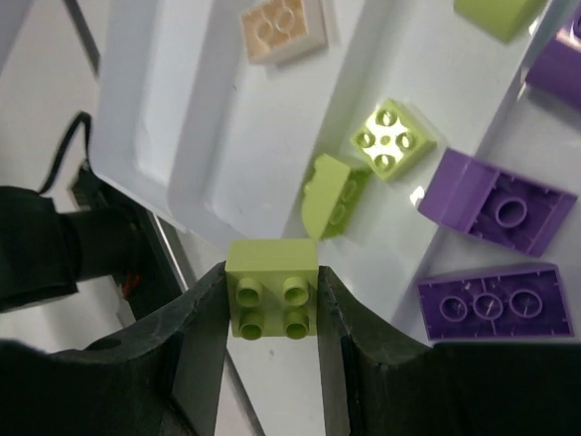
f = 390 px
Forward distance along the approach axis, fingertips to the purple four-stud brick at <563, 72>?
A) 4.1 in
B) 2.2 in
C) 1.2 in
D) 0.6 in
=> B
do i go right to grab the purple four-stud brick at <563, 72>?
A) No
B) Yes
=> B
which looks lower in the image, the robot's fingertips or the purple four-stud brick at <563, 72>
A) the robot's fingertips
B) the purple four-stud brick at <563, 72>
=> A
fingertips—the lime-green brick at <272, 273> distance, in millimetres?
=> 16 mm.
